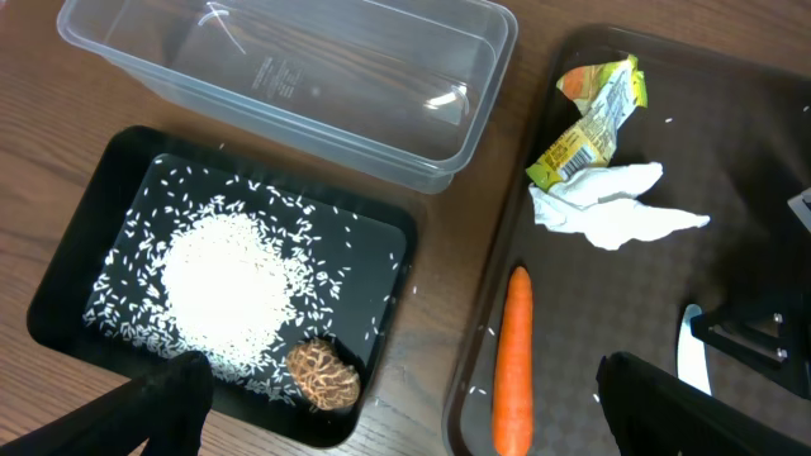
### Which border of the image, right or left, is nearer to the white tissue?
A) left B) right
B) right

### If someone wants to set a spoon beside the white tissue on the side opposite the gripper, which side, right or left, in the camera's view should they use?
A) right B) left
A) right

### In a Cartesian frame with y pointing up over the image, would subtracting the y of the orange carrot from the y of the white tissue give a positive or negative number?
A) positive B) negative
A) positive

